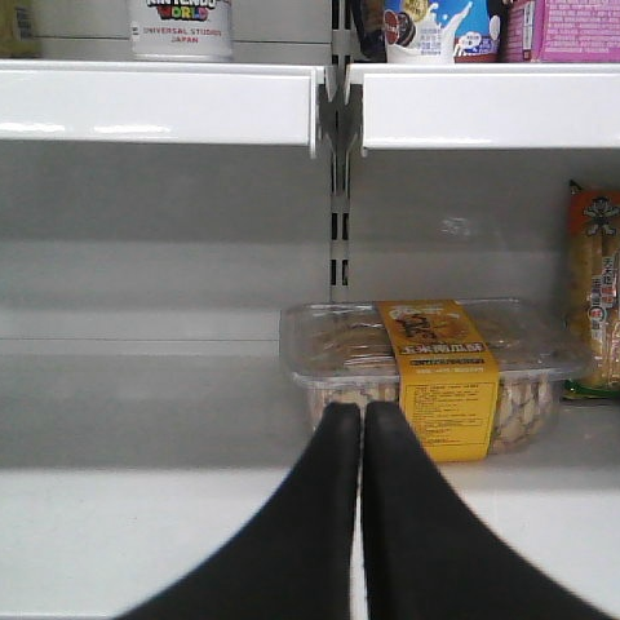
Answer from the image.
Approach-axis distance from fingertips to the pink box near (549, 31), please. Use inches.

About 9.7 in

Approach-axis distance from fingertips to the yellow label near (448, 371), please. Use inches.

About 12.1 in

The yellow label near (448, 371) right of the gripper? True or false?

True

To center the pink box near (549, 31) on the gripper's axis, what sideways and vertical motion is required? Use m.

Right by 0.096 m; up by 0.077 m

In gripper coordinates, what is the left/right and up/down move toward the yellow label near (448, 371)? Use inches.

Right by 2.5 in; down by 5.9 in

